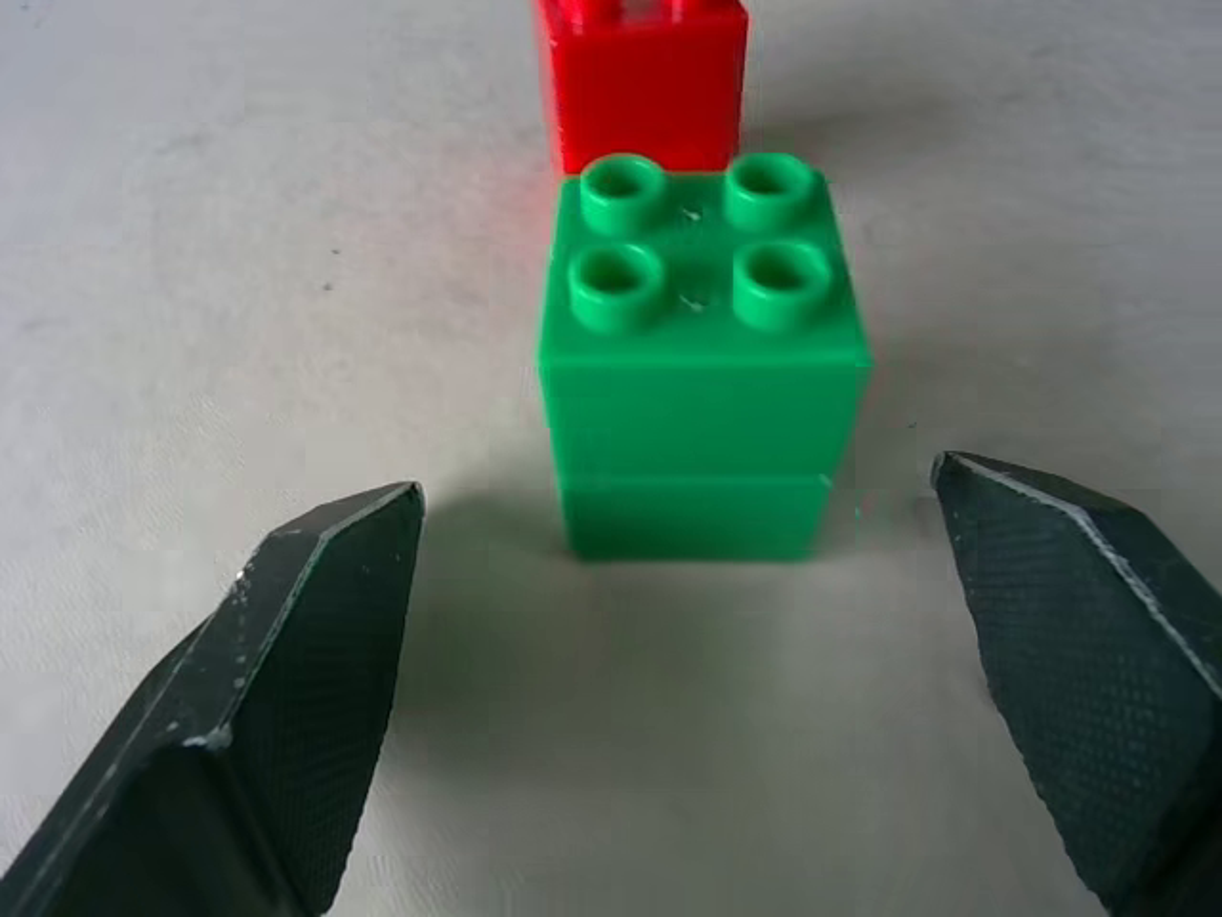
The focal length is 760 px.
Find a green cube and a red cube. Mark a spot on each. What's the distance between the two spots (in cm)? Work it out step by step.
Green cube: pixel (699, 381), depth: about 7.3 cm
Red cube: pixel (646, 79), depth: about 11.7 cm
Offset in the image plane: about 5.2 cm
Depth offset = 11.7 - 7.3 = 4.4 cm
Total distance = sqrt(offset in the image plane^2 + depth offset^2) = sqrt(5.2^2 + 4.4^2) = 6.8 cm
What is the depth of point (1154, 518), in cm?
9.7
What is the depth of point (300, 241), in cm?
13.8
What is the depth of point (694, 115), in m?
0.12
